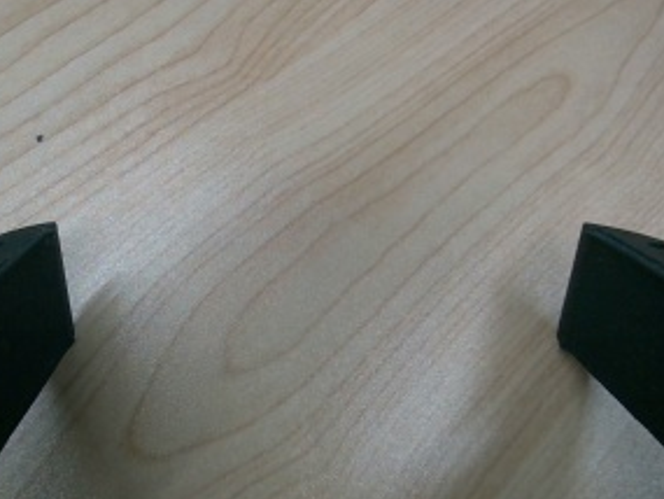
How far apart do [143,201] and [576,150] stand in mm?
97

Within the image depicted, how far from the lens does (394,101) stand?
0.120 meters

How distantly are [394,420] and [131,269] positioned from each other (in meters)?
0.058

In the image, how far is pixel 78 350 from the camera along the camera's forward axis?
3.55 inches

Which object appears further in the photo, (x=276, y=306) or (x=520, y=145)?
(x=520, y=145)

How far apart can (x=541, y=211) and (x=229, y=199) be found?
0.066 m

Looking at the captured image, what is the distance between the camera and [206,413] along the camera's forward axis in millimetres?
89

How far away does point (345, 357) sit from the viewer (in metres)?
0.096

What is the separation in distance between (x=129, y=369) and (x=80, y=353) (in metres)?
0.010

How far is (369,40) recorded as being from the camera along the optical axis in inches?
4.99

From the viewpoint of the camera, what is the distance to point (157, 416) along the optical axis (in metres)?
0.088

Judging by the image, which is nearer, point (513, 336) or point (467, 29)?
point (513, 336)

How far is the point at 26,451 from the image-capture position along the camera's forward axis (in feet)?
0.271

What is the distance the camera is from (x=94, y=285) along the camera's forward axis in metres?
0.095

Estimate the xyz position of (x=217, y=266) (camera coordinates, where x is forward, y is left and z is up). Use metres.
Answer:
(0.100, 0.023, -0.004)

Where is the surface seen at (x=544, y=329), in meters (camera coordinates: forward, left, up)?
(0.102, -0.040, -0.015)

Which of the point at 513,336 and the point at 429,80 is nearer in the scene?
the point at 513,336

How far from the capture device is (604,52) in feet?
0.436

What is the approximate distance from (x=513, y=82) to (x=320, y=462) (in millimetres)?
97

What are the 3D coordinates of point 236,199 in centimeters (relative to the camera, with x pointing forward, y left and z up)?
(10.6, 2.0, 1.1)
